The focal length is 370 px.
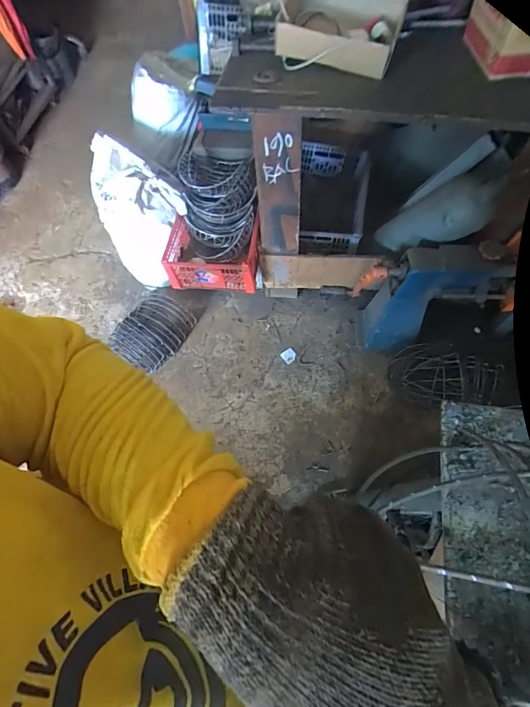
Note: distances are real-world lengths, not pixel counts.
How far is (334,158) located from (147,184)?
0.73 meters

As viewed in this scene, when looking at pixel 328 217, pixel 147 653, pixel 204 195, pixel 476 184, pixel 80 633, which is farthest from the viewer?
pixel 328 217

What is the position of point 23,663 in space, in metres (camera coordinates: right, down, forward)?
(-0.102, 0.130, 0.157)

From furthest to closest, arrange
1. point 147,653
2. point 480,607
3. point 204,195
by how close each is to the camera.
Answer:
point 204,195 → point 480,607 → point 147,653

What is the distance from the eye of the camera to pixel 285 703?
0.477ft

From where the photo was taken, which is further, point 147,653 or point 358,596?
point 147,653

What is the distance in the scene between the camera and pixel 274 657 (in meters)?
0.15

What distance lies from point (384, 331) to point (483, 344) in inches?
15.67

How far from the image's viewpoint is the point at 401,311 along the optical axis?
118.0 cm

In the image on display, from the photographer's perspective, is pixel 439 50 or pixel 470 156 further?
pixel 470 156

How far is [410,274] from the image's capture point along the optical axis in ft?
3.42

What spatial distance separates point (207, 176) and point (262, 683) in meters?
1.46

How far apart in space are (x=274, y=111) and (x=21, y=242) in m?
1.44

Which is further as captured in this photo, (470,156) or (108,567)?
(470,156)

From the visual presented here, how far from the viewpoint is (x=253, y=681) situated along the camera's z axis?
0.15 meters

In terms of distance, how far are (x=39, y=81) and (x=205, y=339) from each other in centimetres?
162.7

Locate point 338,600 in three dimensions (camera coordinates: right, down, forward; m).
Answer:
(0.030, 0.102, 0.154)

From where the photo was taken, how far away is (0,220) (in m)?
1.70

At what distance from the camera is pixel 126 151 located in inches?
48.91

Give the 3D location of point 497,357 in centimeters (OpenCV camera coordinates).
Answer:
(83.7, 1.6, 133.9)

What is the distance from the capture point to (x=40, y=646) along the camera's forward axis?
0.17 meters

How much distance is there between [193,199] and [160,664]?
1255 millimetres

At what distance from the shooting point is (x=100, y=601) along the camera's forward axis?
20.5 centimetres
